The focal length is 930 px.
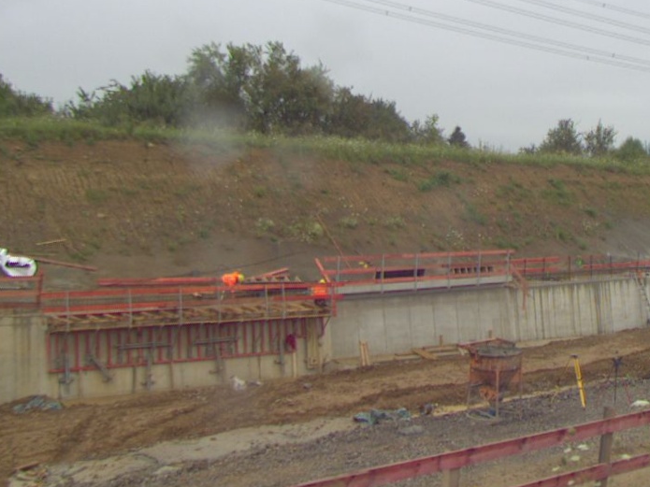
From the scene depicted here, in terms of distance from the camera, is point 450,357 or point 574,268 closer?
point 450,357

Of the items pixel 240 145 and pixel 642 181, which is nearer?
pixel 240 145

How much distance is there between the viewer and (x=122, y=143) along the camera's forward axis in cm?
4137

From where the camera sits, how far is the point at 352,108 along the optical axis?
60.4m

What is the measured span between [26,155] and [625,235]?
31538 mm

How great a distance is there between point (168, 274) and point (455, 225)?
1618 cm

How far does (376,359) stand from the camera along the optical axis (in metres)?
35.1

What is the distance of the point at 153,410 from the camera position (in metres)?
25.4

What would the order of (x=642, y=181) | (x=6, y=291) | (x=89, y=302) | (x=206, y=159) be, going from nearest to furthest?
(x=6, y=291), (x=89, y=302), (x=206, y=159), (x=642, y=181)

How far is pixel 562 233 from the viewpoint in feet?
159

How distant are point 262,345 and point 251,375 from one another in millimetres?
1109

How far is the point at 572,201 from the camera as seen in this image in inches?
2057

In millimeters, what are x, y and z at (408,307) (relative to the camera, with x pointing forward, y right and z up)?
(38017, 3474, -2565)

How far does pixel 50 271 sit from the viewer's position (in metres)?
32.7

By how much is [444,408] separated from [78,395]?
11959mm

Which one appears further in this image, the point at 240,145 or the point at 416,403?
the point at 240,145

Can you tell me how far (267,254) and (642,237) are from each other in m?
24.6

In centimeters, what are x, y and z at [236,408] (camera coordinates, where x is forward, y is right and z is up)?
(2609, -239, -437)

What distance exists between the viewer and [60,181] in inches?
1483

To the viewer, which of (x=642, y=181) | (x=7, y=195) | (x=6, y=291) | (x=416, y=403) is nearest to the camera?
(x=416, y=403)

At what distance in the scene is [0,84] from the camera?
4889cm

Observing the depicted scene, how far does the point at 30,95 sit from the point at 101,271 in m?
15.0

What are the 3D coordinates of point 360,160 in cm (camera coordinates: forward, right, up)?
(4761, 187, 409)
